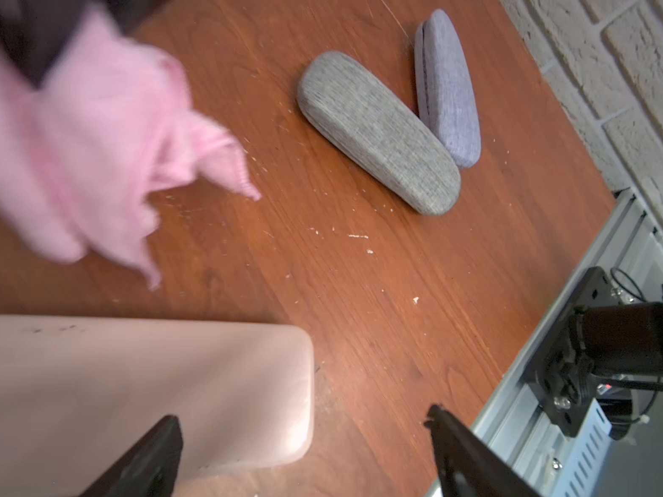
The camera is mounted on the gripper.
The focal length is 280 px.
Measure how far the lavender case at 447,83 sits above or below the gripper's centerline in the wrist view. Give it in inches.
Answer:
up 4.1
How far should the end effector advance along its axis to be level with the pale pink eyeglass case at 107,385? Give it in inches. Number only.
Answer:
1.2
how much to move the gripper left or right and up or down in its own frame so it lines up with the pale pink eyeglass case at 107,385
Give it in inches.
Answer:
left 3.7; down 0.9
